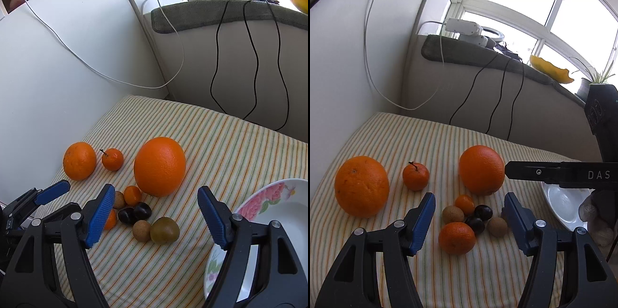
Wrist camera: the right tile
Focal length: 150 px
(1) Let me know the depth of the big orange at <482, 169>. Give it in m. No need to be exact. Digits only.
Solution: 0.19
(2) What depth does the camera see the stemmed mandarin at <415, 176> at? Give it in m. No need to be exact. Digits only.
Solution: 0.18
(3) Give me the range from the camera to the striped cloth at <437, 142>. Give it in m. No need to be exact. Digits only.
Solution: 0.27
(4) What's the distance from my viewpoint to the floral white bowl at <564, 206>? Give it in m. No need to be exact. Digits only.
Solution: 0.23
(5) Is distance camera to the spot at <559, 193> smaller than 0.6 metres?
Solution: Yes
